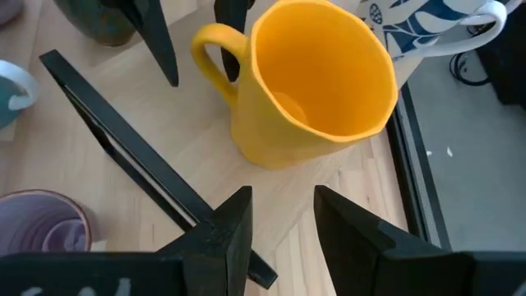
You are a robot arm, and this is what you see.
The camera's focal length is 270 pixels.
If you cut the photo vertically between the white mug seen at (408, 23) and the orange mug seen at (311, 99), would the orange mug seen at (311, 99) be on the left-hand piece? yes
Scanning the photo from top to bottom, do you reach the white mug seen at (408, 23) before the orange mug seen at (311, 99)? yes
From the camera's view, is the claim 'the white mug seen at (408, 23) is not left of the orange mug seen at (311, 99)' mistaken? no
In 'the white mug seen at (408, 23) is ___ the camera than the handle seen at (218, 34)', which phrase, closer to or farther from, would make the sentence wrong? closer to
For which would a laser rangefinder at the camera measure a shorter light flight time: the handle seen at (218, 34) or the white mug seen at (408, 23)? the handle
